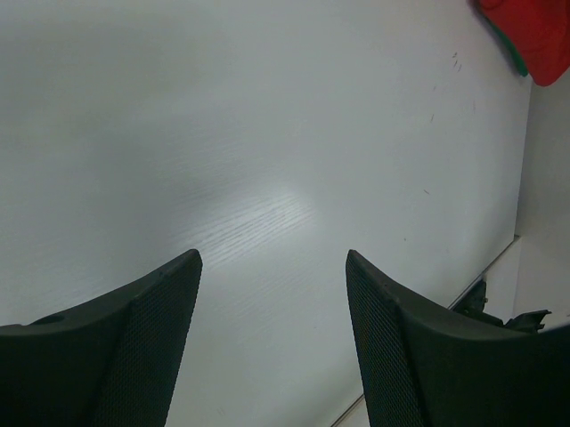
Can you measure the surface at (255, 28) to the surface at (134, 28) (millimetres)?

88 millimetres

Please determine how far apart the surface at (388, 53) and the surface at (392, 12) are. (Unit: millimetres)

39 millimetres

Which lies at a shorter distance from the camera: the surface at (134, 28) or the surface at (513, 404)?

the surface at (513, 404)

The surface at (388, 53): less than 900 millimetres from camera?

yes

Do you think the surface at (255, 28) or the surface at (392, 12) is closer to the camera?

the surface at (255, 28)

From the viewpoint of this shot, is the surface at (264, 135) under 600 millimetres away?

yes

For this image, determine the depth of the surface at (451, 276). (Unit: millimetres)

588 millimetres

